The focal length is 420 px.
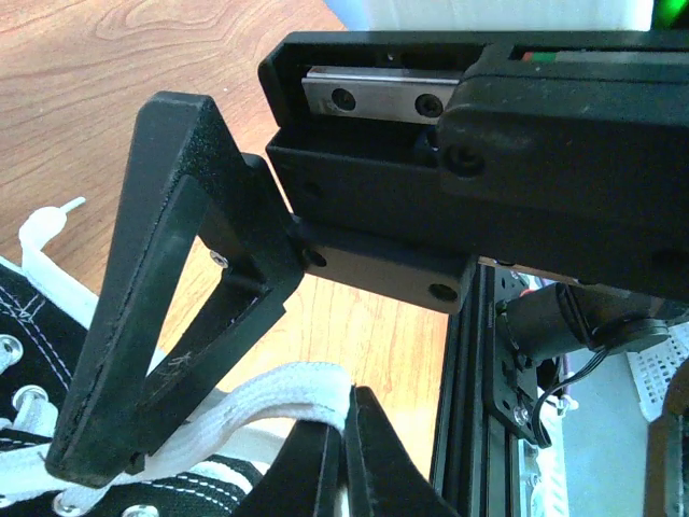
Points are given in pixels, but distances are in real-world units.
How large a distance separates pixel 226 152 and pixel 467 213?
55mm

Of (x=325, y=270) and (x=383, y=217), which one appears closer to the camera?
(x=383, y=217)

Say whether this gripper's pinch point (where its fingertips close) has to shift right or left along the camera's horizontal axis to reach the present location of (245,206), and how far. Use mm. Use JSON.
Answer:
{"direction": "left", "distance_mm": 24}

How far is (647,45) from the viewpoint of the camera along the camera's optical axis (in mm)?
64

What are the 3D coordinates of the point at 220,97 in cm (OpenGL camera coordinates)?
(-8.3, 11.3, -28.9)

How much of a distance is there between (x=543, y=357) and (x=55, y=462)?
39.4cm

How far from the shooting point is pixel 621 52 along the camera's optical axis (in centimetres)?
6.5

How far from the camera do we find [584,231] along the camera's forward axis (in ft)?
0.27

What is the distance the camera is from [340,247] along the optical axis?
11.7 cm

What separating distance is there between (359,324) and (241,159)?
200mm

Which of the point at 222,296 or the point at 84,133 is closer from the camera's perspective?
the point at 222,296

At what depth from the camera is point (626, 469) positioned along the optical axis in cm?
47.1

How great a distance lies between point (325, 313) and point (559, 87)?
0.710ft

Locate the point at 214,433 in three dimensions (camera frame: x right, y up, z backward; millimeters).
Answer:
(-28, -39, -94)

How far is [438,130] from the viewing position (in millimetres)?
70

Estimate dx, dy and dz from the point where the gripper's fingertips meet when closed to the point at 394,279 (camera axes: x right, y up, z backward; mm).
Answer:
(14, 29, -20)

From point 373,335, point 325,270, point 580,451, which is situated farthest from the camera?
point 580,451

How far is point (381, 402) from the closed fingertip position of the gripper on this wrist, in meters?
0.18

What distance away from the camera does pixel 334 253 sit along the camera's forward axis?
0.391 feet

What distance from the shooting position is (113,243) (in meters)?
0.08

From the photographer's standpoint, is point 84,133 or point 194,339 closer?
point 194,339

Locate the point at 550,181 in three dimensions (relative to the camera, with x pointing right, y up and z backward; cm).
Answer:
(3.4, 1.3, -6.8)

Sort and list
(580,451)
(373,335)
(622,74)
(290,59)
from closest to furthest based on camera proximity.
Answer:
(622,74)
(290,59)
(373,335)
(580,451)

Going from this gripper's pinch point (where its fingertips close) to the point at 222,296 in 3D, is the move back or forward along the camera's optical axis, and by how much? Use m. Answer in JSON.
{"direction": "forward", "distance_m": 0.021}

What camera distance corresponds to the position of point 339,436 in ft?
0.24

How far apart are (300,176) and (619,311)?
312mm

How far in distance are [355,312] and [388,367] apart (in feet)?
0.14
